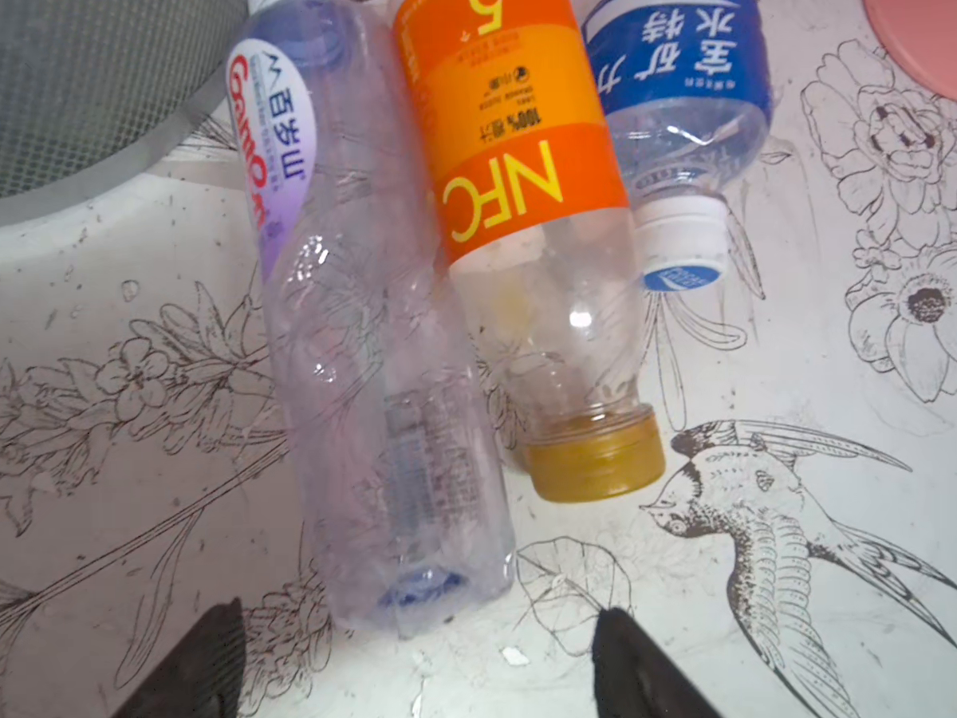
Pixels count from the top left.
- how far ahead along the gripper direction is the white cap near [683, 237]
Tell me briefly.
- 10.0 cm from the fingertips.
- tool tip to the yellow cap near [595, 459], distance please
Tell me briefly.
- 7.4 cm from the fingertips.
- Right or left: which way to slide the gripper toward the white cap near [683, 237]? Tell me briefly.
- Right, no doubt.
